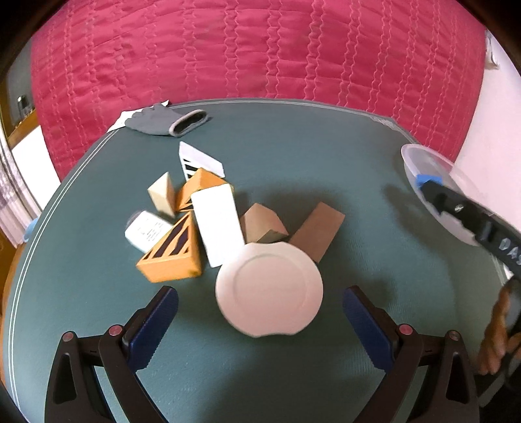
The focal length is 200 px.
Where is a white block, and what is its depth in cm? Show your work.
Location: (218, 224)
Edge pixels: (199, 230), (239, 220)
Span in pixels = √((239 - 199)² + (230 - 220)²) = 41 px
Physical span ≈ 3.1 cm
Depth = focal length × physical span / span in pixels = 200 × 3.1 / 41 = 15.1 cm
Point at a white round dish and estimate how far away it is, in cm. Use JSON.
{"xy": [270, 289], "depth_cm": 12.0}
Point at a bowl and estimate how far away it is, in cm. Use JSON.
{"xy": [420, 162], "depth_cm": 26.4}
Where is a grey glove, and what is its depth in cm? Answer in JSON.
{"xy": [166, 122], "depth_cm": 28.8}
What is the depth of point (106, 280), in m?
0.131
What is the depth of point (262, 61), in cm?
35.7
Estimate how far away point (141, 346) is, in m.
0.061
